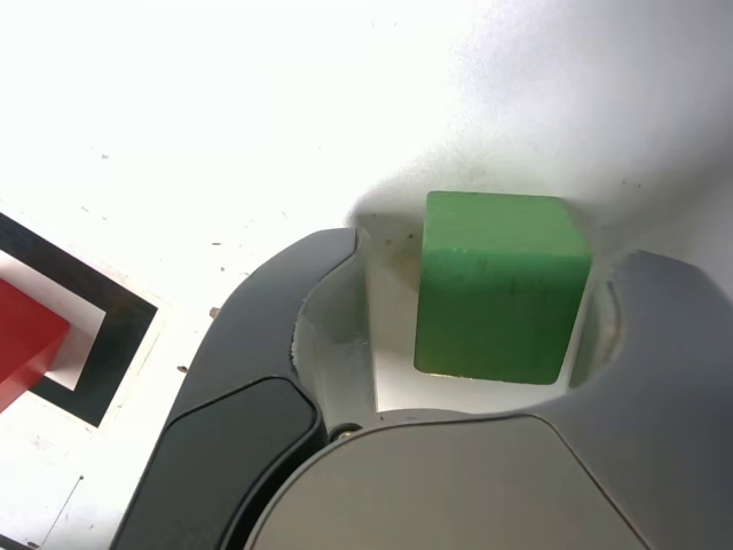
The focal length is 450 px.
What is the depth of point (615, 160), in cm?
12.7
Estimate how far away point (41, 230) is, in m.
0.173
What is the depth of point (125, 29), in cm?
13.1
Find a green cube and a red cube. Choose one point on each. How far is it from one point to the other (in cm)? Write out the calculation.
Green cube: pixel (498, 288), depth ≈ 10.5 cm
Red cube: pixel (23, 337), depth ≈ 17.9 cm
Gap in the image plane ≈ 17.1 cm
Depth gap = 17.9 − 10.5 = 7.4 cm
Distance = √(gap in the image plane² + depth gap²) = √(17.1² + 7.4²) = 18.6 cm
